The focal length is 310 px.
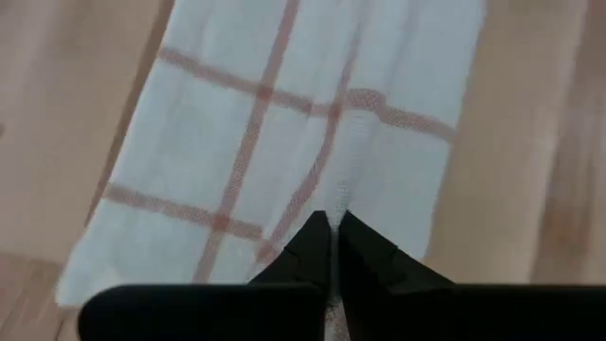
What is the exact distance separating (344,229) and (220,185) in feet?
0.239

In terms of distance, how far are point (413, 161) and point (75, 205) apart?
0.530 feet

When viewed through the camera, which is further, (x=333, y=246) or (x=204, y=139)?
(x=204, y=139)

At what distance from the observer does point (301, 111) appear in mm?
147

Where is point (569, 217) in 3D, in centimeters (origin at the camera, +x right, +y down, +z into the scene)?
(14.8, 2.5, 17.0)

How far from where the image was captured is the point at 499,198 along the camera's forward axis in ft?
0.541

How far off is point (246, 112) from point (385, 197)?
7.9 cm

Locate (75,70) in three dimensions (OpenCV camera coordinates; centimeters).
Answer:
(-10.7, -4.8, 14.1)

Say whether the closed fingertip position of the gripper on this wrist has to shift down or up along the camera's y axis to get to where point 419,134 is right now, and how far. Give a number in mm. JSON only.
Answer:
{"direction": "up", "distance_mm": 39}

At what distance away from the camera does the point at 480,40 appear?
17.0 cm

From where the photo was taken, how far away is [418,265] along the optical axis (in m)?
0.067

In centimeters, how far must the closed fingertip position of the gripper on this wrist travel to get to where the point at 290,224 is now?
3.2

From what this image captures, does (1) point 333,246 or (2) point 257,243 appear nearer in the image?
(1) point 333,246

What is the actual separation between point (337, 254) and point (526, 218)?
13.4cm

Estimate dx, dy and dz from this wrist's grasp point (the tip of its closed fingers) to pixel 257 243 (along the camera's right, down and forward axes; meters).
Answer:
(-0.032, 0.012, 0.028)

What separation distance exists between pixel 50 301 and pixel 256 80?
13.5 cm

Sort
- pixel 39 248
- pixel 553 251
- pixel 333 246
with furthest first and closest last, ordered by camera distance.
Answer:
pixel 553 251 → pixel 39 248 → pixel 333 246

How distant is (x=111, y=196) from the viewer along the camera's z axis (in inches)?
5.29

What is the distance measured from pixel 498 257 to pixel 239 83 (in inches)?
6.36

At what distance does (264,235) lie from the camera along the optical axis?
0.138 m

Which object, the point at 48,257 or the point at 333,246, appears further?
the point at 48,257

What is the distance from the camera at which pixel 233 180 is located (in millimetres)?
141

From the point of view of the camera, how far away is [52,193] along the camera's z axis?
0.447ft

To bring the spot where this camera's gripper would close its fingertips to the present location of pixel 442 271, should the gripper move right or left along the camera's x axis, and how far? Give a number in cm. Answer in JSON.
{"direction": "right", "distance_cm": 6.1}

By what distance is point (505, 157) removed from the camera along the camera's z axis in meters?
0.167

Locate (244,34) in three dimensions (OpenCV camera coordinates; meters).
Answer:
(-0.030, -0.068, 0.148)

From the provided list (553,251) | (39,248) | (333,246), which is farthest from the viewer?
(553,251)
